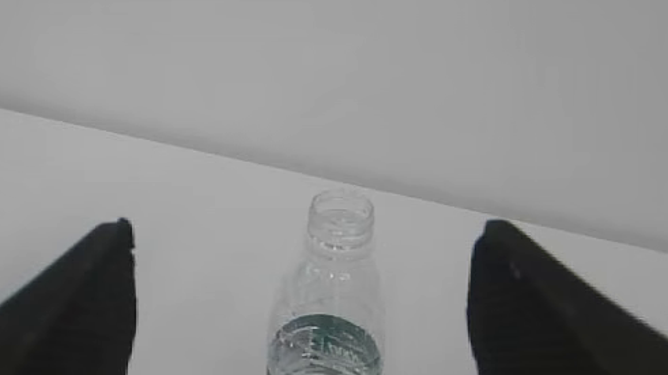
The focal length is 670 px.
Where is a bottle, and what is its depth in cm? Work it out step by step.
Location: (327, 362)
Opposite edges: (271, 320), (383, 325)
Apparent span = √((383 − 271)² + (325 − 320)²) = 112 px
Real span ≈ 5.5 cm
Distance from the camera = focal length × real span ÷ apparent span = 670 × 5.5 ÷ 112 = 32.9 cm
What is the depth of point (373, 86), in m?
0.601
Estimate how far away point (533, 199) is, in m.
0.603
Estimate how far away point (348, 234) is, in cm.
29.3
